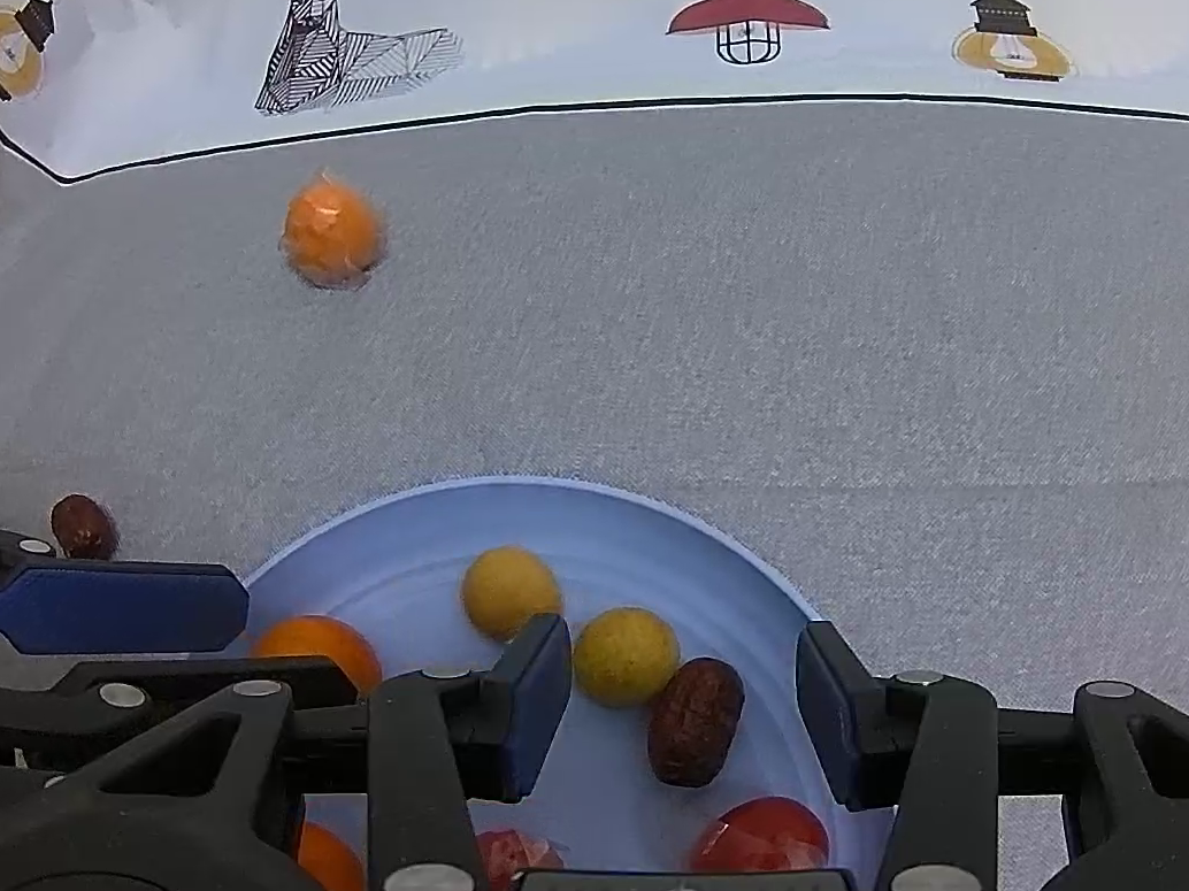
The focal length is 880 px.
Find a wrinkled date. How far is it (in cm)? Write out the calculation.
Location: (695, 721)
Edges: (648, 707), (734, 736)
Apparent size = √((734 − 648)² + (736 − 707)²) = 91 px
Real size ≈ 2.1 cm
Distance from the camera = focal length × real size ÷ apparent size = 880 × 2.1 ÷ 91 = 20.3 cm
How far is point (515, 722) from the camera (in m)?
0.10
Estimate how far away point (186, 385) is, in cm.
29.2
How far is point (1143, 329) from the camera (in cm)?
27.1
